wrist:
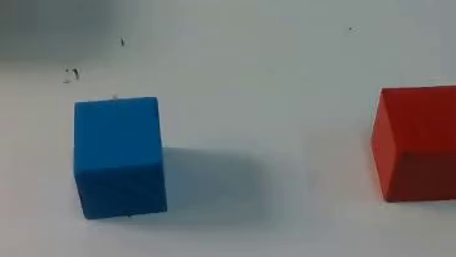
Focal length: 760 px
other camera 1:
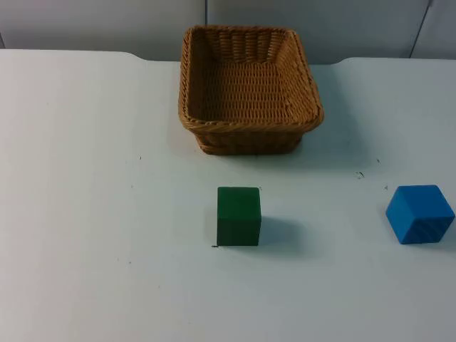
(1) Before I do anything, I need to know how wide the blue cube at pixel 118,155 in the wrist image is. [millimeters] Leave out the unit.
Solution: 49
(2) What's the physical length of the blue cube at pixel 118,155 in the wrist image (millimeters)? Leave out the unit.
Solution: 69
